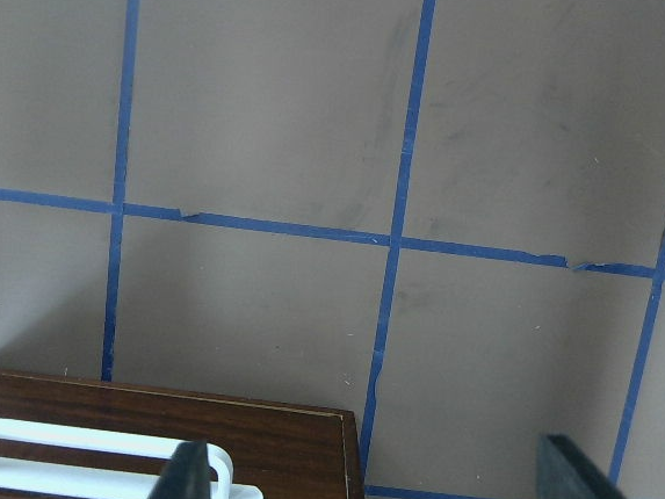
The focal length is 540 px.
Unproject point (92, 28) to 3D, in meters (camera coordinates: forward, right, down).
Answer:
(0.450, -0.202, -0.186)

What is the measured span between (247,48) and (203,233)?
16.4 cm

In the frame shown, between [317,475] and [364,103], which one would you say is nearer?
[317,475]

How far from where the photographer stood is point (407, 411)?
50.1 centimetres

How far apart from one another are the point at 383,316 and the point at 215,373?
0.16 meters

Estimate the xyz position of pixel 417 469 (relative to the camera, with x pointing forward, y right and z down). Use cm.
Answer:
(50.9, 8.0, 20.9)

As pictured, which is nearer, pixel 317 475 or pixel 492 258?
pixel 317 475

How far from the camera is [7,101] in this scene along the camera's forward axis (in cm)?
46.0

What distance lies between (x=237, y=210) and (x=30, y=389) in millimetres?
234

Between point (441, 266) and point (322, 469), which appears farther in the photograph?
point (441, 266)

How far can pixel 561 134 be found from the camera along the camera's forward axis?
46.2 centimetres

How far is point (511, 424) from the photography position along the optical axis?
1.649 ft

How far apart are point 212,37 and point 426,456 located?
423mm

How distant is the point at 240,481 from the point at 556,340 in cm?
30.3

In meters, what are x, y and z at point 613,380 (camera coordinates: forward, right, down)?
(0.496, 0.260, 0.121)

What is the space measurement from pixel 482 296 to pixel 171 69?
336 millimetres

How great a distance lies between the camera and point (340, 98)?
0.46 meters

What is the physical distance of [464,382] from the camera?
1.629 feet

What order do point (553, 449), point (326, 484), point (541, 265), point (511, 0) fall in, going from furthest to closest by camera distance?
point (541, 265)
point (511, 0)
point (326, 484)
point (553, 449)

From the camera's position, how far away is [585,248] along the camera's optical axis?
47.8 cm

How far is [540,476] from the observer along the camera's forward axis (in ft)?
0.47

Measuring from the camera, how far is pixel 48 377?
1.597 ft

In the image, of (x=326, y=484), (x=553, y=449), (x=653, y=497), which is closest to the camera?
(x=553, y=449)
